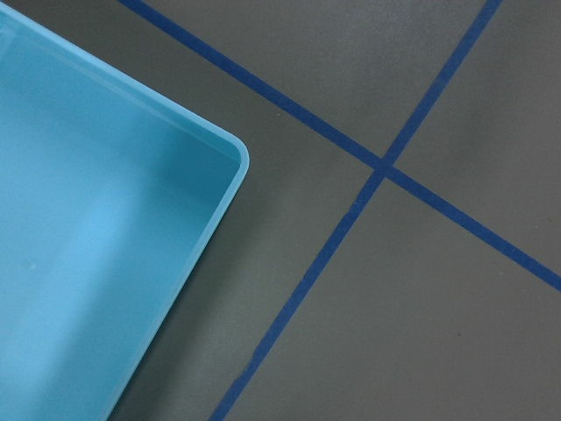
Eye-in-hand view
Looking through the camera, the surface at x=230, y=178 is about 321 millimeters away.
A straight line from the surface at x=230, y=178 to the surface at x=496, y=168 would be 212 millimeters long.
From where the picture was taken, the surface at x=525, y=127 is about 322 millimeters away.
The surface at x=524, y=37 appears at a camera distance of 319 millimeters.
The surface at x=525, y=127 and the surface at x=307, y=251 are 200 millimeters apart.
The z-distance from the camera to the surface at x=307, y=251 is 325 millimeters.
